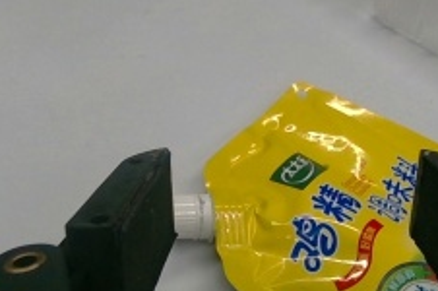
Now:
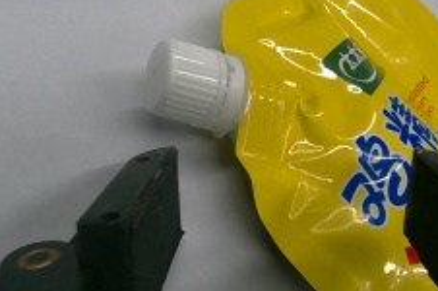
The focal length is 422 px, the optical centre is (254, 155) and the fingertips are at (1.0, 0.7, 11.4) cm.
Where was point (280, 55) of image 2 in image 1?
[242, 182]
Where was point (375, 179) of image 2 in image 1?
[310, 242]
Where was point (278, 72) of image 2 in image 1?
[240, 194]
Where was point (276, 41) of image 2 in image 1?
[240, 174]
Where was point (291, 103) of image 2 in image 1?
[249, 210]
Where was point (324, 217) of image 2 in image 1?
[278, 275]
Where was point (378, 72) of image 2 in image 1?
[316, 170]
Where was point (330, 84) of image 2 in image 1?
[275, 190]
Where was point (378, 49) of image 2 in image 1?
[323, 152]
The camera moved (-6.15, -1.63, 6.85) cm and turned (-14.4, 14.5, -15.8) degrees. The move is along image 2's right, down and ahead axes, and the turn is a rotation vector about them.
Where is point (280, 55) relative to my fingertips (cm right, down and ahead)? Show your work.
Same point in image 1: (242, 182)
Lens distortion: small
Without the rotation = (242, 182) rotated by (14.4, -14.5, 15.8) degrees = (139, 55)
Shift in x = 139 - 280 = -141 px
Pixels from centre = 139 - 254 = -115 px
Depth = (focal length × move right - pixels from centre × move ahead) / shift = (422 × (-6.15) - (-115) × 6.85) / (-141) = (-2595.3 - (-787.75)) / (-141) = -1807.55 / (-141) = 12.8 cm
Right of the camera = (x - centre x) × depth / focal length = (280 - 254) × 12.8 / 422 = 0.8 cm
Down from the camera = (y - centre y) × depth / focal length = (55 - 155) × 12.8 / 422 = -3.0 cm
From the fingertips = (right, down, depth) - fingertips = (0.8, -3.0, 12.8) - (1.0, 0.7, 11.4) = (-0.2, -3.7, 1.4) cm
Would the fingertips close on that exact spot? no
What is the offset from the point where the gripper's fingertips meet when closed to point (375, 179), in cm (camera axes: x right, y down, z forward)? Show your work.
Same point in image 1: (310, 242)
Lens distortion: small
Without the rotation = (310, 242) rotated by (14.4, -14.5, 15.8) degrees = (192, 133)
Shift in x = 192 - 375 = -183 px
Pixels from centre = 192 - 254 = -62 px
Depth = (focal length × move right - pixels from centre × move ahead) / shift = (422 × (-6.15) - (-62) × 6.85) / (-183) = (-2595.3 - (-424.7)) / (-183) = -2170.6 / (-183) = 11.9 cm
Right of the camera = (x - centre x) × depth / focal length = (375 - 254) × 11.9 / 422 = 3.4 cm
Down from the camera = (y - centre y) × depth / focal length = (179 - 155) × 11.9 / 422 = 0.7 cm
From the fingertips = (right, down, depth) - fingertips = (3.4, 0.7, 11.9) - (1.0, 0.7, 11.4) = (2.4, 0.0, 0.5) cm
Would the fingertips close on that exact spot? maybe
